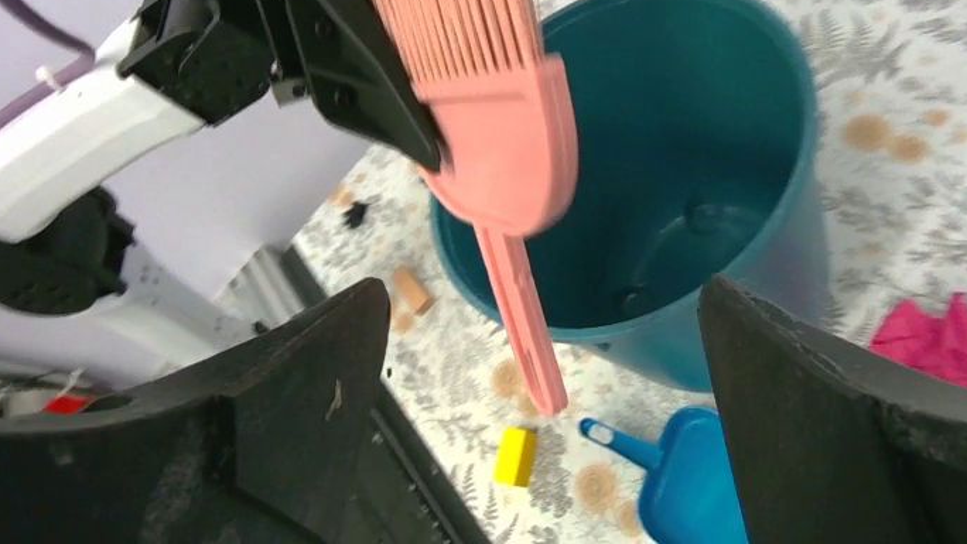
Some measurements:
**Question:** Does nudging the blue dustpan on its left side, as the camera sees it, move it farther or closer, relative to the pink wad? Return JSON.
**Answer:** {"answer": "closer"}

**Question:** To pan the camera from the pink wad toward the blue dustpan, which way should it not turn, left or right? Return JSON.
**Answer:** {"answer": "right"}

